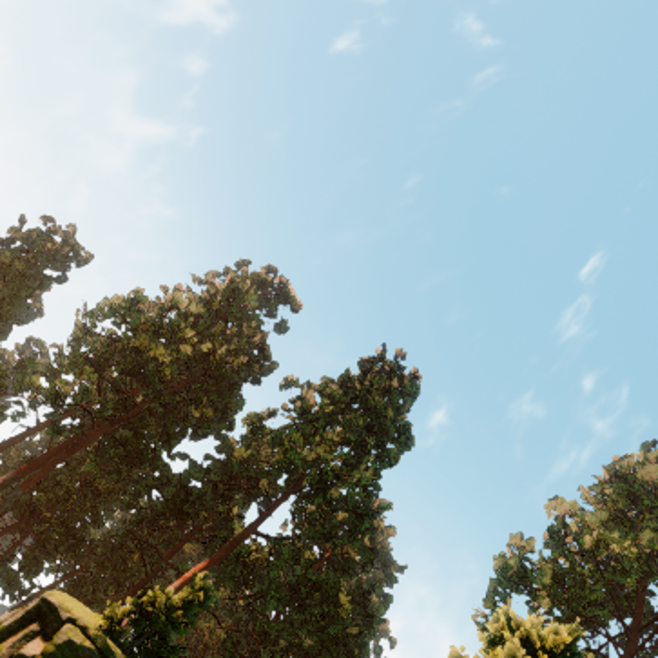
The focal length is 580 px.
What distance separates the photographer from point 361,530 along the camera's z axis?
107ft

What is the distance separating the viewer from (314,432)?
36.3m

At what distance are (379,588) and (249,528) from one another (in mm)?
37847

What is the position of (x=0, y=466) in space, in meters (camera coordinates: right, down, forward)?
(-39.50, 16.68, 65.59)

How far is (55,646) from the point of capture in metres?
13.9

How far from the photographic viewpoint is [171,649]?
16.3m

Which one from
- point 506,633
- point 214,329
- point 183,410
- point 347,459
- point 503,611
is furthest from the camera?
point 214,329

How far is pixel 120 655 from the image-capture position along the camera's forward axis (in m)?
14.7

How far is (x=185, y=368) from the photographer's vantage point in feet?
155

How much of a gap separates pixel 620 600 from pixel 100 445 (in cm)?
4877

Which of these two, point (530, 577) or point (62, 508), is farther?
point (530, 577)

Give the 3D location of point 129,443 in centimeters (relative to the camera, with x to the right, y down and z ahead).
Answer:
(-1424, 820, 3952)

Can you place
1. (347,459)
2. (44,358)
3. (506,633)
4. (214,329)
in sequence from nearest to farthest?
(506,633)
(347,459)
(214,329)
(44,358)

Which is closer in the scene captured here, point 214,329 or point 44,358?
point 214,329

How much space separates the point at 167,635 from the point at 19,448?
201ft

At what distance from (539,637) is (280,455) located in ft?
60.5

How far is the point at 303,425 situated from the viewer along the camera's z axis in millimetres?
38566

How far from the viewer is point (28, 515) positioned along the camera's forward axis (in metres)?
46.0

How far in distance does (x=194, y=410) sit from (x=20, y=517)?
1909 centimetres

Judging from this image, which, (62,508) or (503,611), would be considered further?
(62,508)

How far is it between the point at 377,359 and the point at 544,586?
24.0 metres

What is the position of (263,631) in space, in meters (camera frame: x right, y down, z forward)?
(-4.31, 19.55, 35.72)

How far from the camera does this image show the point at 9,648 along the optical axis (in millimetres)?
13984
